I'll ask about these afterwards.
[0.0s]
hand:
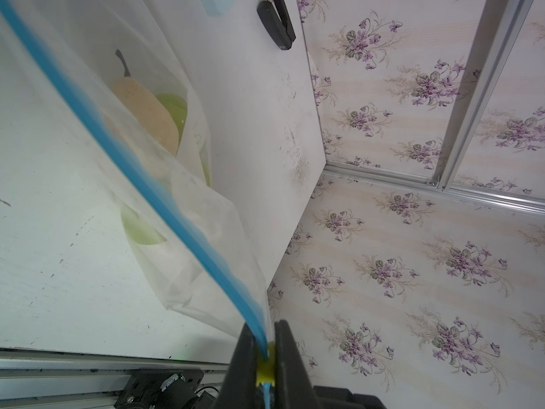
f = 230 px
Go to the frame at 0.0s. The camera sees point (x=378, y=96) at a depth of 0.65 meters.
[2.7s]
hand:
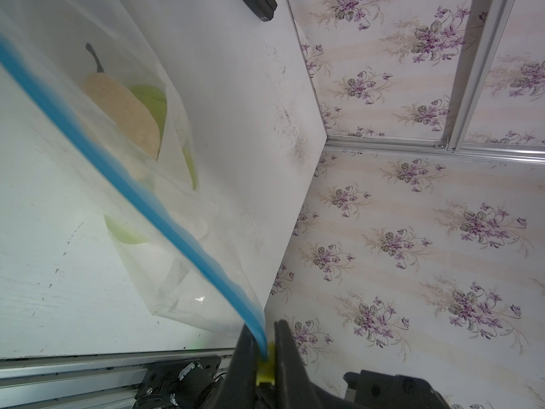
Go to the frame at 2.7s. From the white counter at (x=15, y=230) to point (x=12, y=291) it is 0.06 meters.
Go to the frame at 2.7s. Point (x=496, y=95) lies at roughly 0.56 meters from the camera.
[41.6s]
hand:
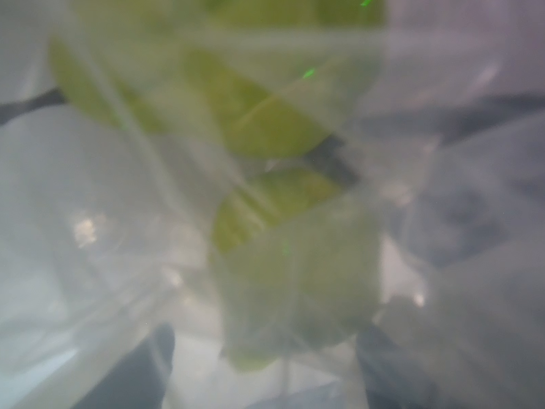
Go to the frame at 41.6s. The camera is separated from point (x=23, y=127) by 0.08 meters.
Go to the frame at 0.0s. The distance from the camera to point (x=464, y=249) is 0.69 meters.
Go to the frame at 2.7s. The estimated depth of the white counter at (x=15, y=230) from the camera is 0.22 meters.
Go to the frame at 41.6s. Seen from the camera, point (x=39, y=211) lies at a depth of 0.09 meters.
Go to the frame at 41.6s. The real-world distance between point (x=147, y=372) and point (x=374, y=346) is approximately 0.08 meters.
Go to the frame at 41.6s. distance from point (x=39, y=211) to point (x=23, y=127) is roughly 0.03 meters
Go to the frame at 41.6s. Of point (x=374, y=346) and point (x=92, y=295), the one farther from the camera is point (x=92, y=295).
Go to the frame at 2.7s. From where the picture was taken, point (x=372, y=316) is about 0.66 meters away.
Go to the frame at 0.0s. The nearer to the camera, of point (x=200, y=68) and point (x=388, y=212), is point (x=200, y=68).
